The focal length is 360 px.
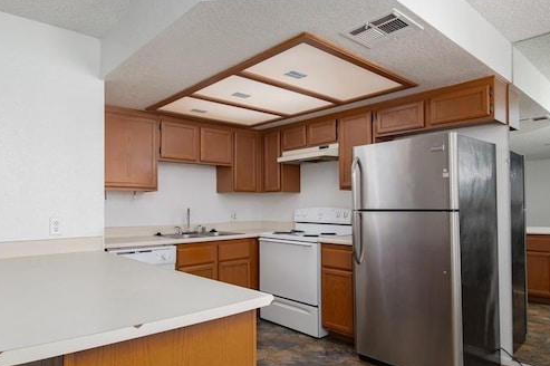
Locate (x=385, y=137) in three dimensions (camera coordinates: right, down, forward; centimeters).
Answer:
(98, -40, 340)

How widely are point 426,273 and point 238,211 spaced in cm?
257

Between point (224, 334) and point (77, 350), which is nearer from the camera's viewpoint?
point (77, 350)

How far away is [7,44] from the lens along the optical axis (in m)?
2.13

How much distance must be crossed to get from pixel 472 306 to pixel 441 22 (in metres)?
1.77

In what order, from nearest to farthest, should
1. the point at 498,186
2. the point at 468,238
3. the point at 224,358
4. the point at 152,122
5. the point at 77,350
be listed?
the point at 77,350 < the point at 224,358 < the point at 468,238 < the point at 498,186 < the point at 152,122

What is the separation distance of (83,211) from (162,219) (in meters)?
1.47

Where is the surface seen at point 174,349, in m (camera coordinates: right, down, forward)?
(-0.29, 0.48, 1.00)

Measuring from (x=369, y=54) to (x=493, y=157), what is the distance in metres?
1.35

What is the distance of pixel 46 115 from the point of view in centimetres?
226

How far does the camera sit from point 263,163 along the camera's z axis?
14.6ft

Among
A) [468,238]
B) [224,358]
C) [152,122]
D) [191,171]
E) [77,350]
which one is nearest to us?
[77,350]

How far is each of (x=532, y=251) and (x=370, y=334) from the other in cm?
157

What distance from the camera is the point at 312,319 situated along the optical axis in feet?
10.8

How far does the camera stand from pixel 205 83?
2665mm

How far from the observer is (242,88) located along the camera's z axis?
9.29 ft

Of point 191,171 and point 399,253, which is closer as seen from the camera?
point 399,253

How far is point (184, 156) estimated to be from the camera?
3.75 meters

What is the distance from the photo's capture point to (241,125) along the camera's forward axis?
13.6 ft

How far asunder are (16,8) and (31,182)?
1.04 m

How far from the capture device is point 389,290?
264cm

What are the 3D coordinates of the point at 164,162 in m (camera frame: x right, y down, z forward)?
(-1.20, -0.22, 3.86)

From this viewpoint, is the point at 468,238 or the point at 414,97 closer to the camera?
the point at 468,238
